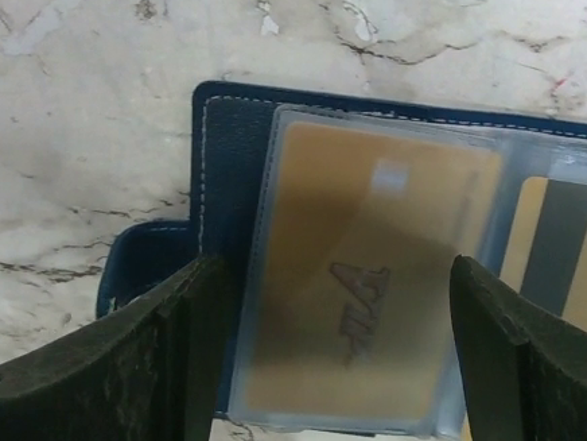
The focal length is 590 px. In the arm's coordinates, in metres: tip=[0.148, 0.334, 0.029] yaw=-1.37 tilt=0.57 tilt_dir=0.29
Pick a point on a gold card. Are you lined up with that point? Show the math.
Gold card: pixel (381, 196)
Spot straight below the gripper: (340, 260)
Offset right in the image ≈ 0.011 m
Offset up in the image ≈ 0.017 m
Image right, in the arm's axes = (cos(yaw), sin(yaw)) = (cos(-1.37), sin(-1.37)) = (0.199, -0.980)
Image up, in the arm's axes = (-sin(yaw), cos(yaw)) = (0.980, 0.199)
Move = offset right × image right + offset up × image up = 0.011 × (0.199, -0.980) + 0.017 × (0.980, 0.199) = (0.019, -0.007) m
New position = tip + move = (0.148, 0.334) + (0.019, -0.007) = (0.167, 0.327) m
Length of the move = √(0.019² + (-0.007)²) = 0.02025 m
Lined up (within 0.02 m)? 0.02025 ≥ 0.02, so no
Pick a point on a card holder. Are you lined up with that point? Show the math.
Card holder: pixel (234, 108)
Spot straight below the gripper: (340, 260)
Offset right in the image ≈ -0.027 m
Offset up in the image ≈ 0.040 m
Image right, in the arm's axes = (cos(yaw), sin(yaw)) = (cos(-1.37), sin(-1.37)) = (0.199, -0.980)
Image up, in the arm's axes = (-sin(yaw), cos(yaw)) = (0.980, 0.199)
Move = offset right × image right + offset up × image up = -0.027 × (0.199, -0.980) + 0.040 × (0.980, 0.199) = (0.034, 0.034) m
New position = tip + move = (0.148, 0.334) + (0.034, 0.034) = (0.182, 0.368) m
Length of the move = √(0.034² + 0.034²) = 0.048 m
Lined up (within 0.02 m)? 0.048 ≥ 0.02, so no
